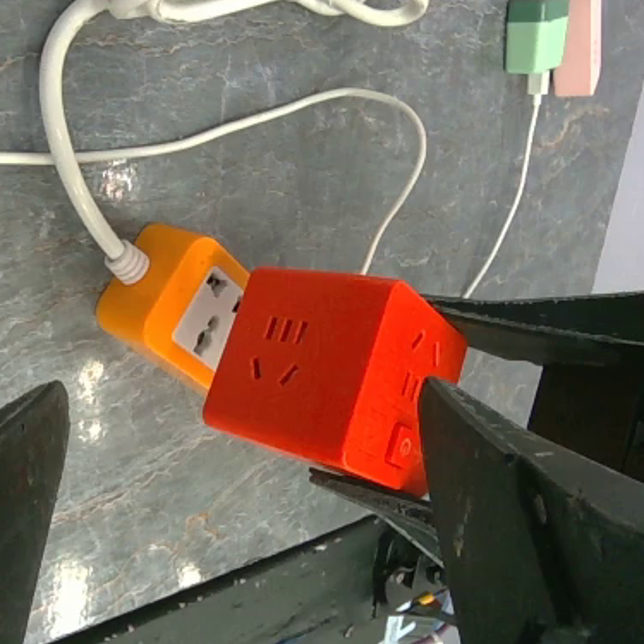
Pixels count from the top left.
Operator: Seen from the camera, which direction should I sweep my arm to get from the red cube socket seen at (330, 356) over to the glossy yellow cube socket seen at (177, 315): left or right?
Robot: left
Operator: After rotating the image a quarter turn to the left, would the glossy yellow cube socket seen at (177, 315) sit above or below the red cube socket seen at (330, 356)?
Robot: below
